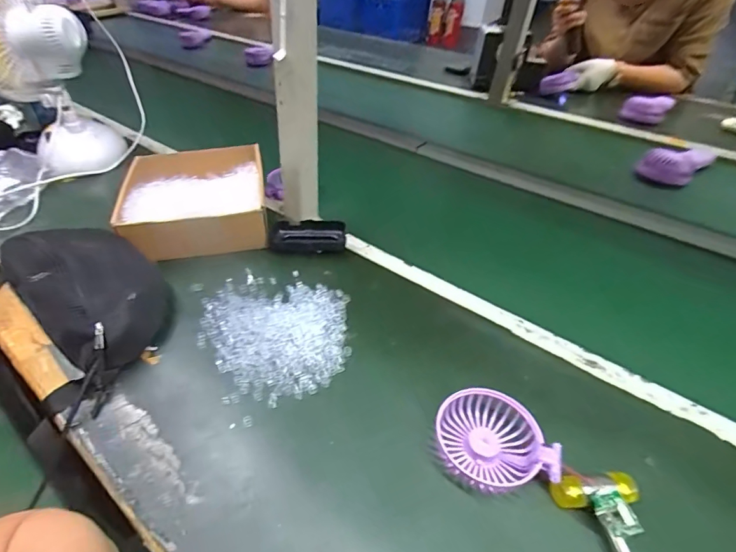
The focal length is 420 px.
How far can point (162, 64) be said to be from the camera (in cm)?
129.0

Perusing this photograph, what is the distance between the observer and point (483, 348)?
49.9 cm

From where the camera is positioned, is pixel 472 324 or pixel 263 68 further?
pixel 263 68

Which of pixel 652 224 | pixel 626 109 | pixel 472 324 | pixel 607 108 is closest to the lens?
pixel 472 324

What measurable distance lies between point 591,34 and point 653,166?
0.627 metres

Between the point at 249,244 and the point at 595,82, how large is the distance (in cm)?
115.3

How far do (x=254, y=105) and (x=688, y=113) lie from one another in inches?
47.68

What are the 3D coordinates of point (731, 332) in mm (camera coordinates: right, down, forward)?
(452, 72, 586)

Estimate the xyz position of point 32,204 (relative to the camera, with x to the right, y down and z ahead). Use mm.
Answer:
(-585, -124, 676)

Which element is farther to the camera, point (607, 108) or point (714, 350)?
point (607, 108)

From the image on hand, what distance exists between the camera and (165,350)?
46.9cm

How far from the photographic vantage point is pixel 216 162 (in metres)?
0.687

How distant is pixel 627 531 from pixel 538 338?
0.219m

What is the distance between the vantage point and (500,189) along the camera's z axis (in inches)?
33.22

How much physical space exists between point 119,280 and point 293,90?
1.091 feet

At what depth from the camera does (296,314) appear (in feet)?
1.630

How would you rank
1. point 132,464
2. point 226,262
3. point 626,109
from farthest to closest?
point 626,109
point 226,262
point 132,464

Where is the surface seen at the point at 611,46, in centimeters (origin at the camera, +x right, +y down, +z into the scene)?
(69.3, -66.5, 130.7)

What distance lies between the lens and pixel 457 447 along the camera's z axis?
1.316 feet

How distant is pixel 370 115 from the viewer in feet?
4.114

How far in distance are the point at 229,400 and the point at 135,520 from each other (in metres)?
0.129

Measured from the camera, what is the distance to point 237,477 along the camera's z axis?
0.378 meters

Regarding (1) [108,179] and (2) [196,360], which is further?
(1) [108,179]
